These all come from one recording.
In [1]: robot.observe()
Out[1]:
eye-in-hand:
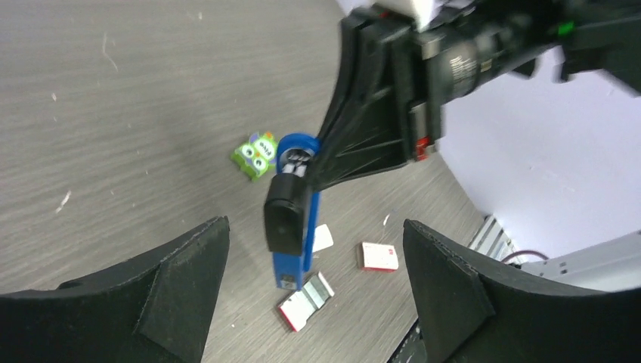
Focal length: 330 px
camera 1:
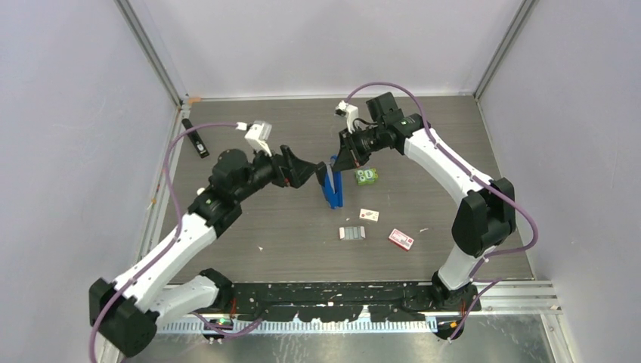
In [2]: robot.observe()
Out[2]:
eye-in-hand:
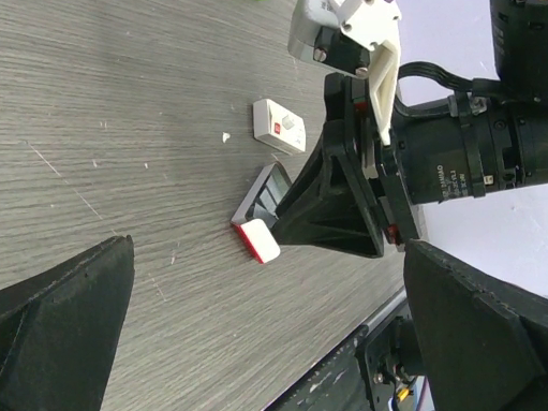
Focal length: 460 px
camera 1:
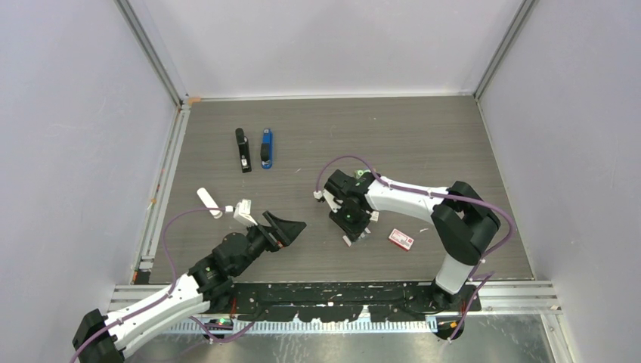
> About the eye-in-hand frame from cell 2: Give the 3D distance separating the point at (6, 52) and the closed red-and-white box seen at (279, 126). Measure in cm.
20.3 centimeters.
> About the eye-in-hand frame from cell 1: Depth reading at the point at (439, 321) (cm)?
10.1 centimeters.
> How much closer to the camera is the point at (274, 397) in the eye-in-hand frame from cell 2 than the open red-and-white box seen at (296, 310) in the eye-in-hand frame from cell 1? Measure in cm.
6.2 centimeters.
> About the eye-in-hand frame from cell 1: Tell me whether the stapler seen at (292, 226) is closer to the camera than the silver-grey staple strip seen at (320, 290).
Yep.
